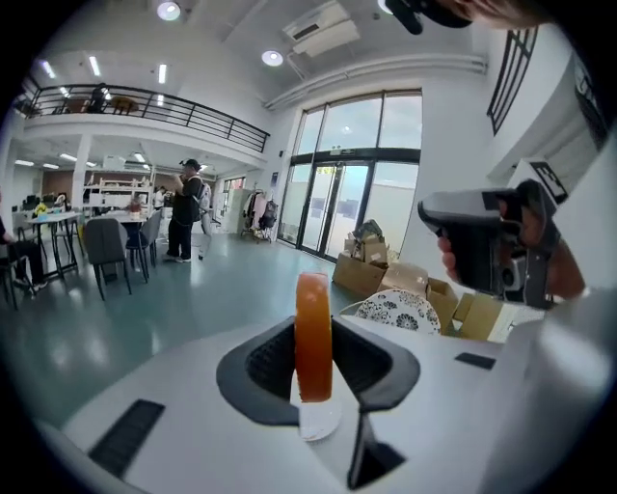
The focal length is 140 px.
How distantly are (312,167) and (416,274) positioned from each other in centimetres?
336.1

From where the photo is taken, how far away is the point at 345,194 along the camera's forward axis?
3117 millimetres

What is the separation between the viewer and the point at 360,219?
295.1 centimetres

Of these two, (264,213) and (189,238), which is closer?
(189,238)

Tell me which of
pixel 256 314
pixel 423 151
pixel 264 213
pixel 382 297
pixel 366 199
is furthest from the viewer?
pixel 264 213

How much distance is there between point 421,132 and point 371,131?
1112 mm

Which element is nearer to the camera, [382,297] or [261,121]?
[382,297]

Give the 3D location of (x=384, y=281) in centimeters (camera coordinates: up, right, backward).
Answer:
(-40.6, 86.3, -160.0)

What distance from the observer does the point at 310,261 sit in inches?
125.71

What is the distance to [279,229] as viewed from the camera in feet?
14.537

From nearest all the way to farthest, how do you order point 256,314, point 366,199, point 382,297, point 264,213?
point 382,297, point 256,314, point 366,199, point 264,213

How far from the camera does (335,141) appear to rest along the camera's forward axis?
3153 mm

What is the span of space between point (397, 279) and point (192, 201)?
2.919 metres

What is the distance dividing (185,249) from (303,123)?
182.80 inches

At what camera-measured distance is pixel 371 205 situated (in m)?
2.806

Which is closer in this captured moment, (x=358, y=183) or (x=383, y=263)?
(x=383, y=263)

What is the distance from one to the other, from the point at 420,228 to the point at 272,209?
325.4cm

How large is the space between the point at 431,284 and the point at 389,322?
1.688 metres

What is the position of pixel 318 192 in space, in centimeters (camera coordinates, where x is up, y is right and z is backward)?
(137.0, 18.4, -352.4)

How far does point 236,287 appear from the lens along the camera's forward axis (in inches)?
67.78

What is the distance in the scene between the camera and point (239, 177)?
5888 mm

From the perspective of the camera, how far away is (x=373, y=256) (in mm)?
2058

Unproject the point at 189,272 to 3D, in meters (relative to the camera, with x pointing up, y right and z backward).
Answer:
(-0.363, -1.725, -1.698)
